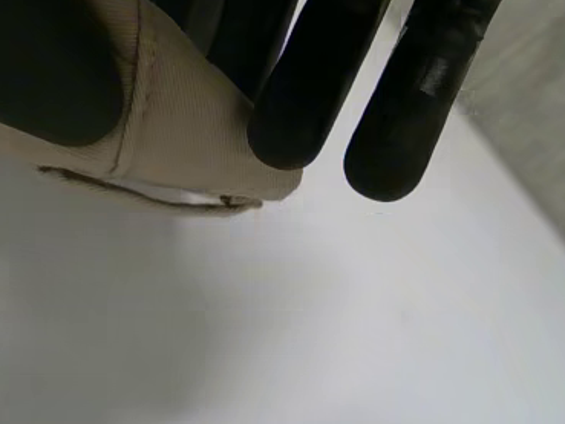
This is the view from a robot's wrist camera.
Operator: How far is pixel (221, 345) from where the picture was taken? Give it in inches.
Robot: The depth is 7.9 inches.
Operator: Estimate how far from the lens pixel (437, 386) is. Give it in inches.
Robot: About 10.7 inches from the camera.
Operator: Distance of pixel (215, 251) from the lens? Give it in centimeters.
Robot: 22.4 centimeters from the camera.
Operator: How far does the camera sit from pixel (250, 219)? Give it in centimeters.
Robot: 25.0 centimeters.
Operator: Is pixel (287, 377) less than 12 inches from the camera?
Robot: Yep
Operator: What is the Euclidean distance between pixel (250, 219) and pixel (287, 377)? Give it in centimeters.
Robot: Roughly 6.8 centimeters in a straight line.
